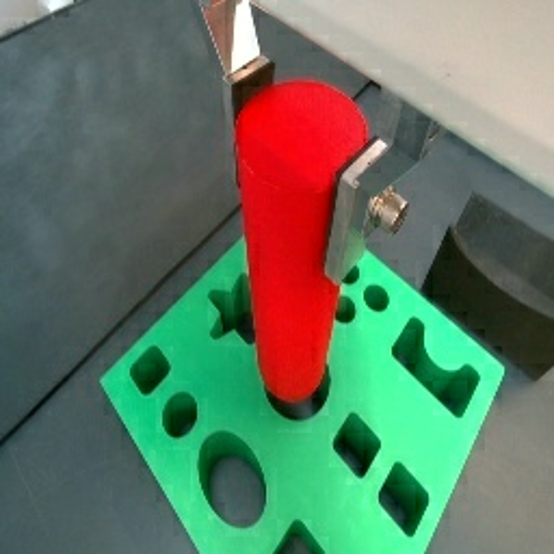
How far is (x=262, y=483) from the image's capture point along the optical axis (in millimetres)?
271

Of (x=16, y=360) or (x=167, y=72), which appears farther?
(x=167, y=72)

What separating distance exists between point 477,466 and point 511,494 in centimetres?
2.7

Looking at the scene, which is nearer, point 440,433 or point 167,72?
point 440,433

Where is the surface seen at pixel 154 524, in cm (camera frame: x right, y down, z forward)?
(-9.1, 14.5, 26.4)

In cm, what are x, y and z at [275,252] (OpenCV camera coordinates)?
(0.2, -0.8, 13.4)

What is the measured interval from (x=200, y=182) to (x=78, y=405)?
0.209m

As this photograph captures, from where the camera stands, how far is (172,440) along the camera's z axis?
0.245 meters

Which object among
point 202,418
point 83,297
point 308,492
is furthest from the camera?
point 83,297

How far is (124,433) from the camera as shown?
297 mm

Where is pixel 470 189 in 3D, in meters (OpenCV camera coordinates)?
(0.257, -0.087, 0.431)

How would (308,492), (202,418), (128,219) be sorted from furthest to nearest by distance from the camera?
(128,219) → (202,418) → (308,492)

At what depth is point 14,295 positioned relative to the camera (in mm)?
292

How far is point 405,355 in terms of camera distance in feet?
1.031

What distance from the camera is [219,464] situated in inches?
11.03

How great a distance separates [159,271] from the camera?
14.28 inches

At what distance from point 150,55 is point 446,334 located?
13.85 inches

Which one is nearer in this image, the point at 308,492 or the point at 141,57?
the point at 308,492

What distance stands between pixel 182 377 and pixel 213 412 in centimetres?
3.4

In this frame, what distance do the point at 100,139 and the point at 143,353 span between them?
0.551ft

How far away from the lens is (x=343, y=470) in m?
0.234

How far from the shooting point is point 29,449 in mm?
291
